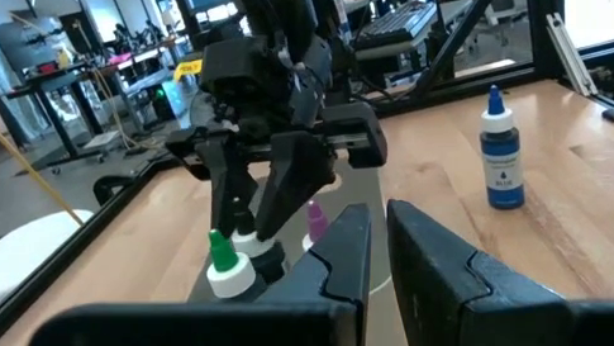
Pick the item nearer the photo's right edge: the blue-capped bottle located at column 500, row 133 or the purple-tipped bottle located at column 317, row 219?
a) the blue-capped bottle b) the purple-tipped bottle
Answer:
a) the blue-capped bottle
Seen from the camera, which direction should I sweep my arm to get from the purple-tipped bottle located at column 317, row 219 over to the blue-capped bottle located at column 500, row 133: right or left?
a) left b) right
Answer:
b) right
